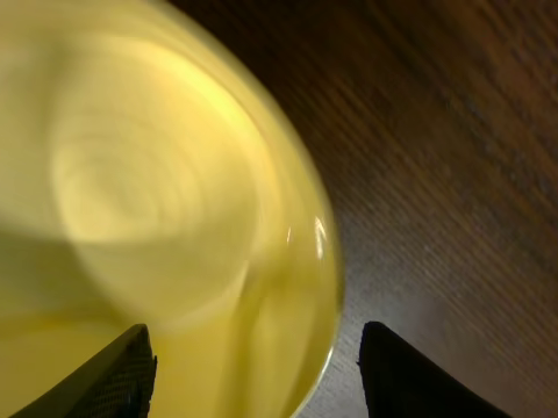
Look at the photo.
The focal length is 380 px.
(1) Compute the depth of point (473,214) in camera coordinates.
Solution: approximately 11.5 cm
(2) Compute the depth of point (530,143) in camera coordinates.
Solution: approximately 10.7 cm
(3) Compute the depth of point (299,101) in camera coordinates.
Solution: approximately 10.0 cm
